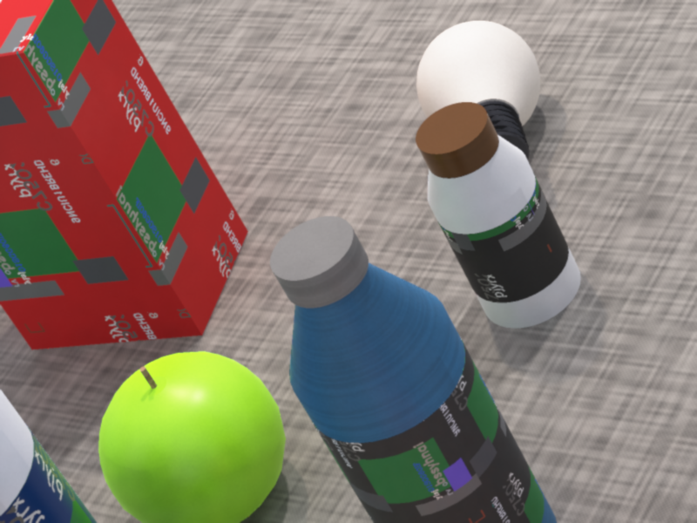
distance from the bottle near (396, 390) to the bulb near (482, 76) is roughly 26 cm
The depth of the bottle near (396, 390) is 75 cm.
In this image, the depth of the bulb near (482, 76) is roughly 98 cm.
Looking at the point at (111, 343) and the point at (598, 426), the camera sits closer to the point at (598, 426).
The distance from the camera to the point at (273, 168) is 107 cm.
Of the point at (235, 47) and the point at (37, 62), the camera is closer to the point at (37, 62).
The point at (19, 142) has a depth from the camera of 94 cm.
